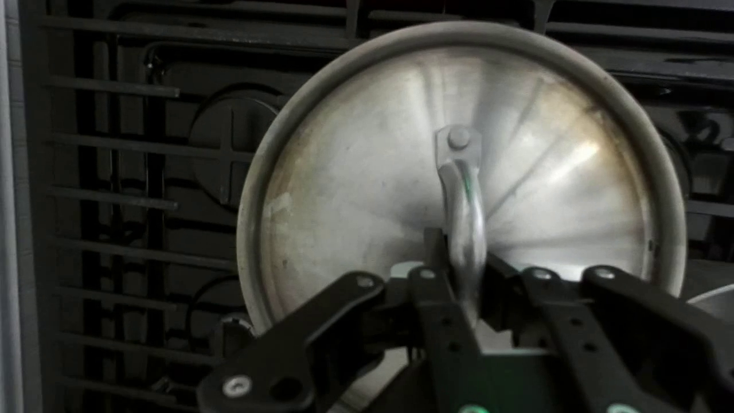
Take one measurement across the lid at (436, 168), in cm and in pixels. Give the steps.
True size ≈ 18.5 cm
Opposite edges: (244, 186), (665, 148)
Size in pixels = √((665 - 244)² + (186 - 148)²) = 423 px
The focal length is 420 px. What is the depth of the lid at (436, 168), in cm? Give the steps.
Distance = focal length × true size / size in pixels = 420 × 18.5 / 423 = 18.4 cm
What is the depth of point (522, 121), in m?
0.179
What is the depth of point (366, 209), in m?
0.188
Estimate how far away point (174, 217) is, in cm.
41.7
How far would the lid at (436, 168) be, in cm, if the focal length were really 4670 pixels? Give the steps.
Distance = focal length × true size / size in pixels = 4670 × 18.5 / 423 = 204.2 cm
